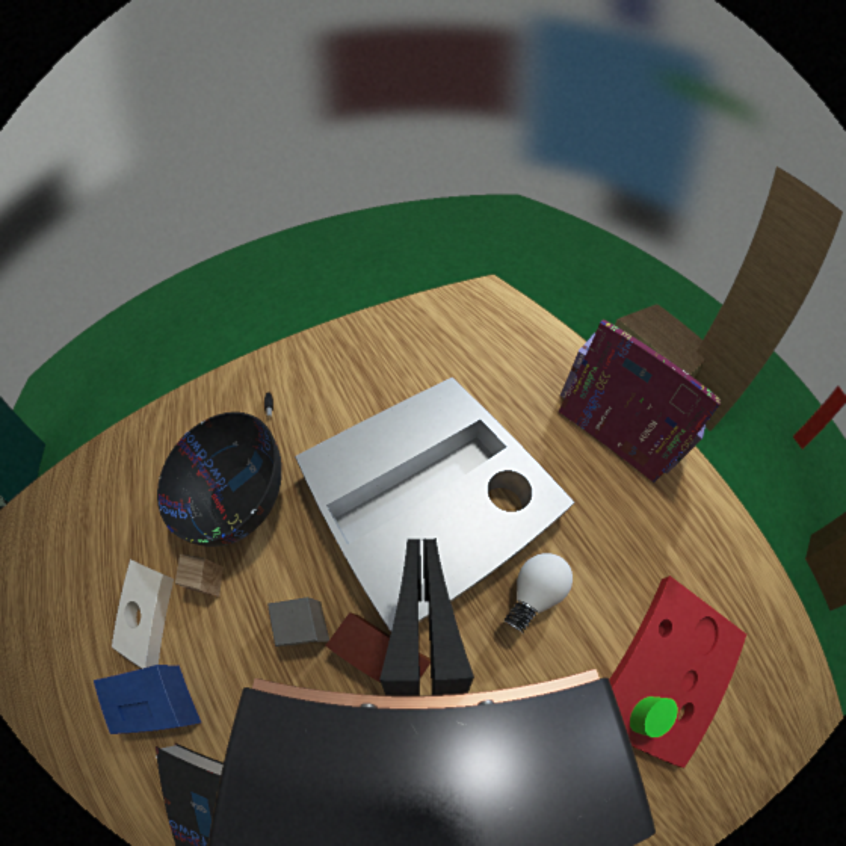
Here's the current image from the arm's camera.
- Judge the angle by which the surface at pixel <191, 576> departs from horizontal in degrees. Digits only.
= 0
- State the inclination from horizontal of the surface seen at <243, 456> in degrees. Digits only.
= 40
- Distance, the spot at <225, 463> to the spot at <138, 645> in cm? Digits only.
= 18.7
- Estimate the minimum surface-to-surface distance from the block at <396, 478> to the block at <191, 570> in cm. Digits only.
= 9.8
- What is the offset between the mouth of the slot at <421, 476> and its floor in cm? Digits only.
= 2.5
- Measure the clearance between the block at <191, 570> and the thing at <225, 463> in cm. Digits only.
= 0.9
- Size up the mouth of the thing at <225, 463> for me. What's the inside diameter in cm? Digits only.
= 10.9
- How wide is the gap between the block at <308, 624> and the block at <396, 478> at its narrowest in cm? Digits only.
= 3.4
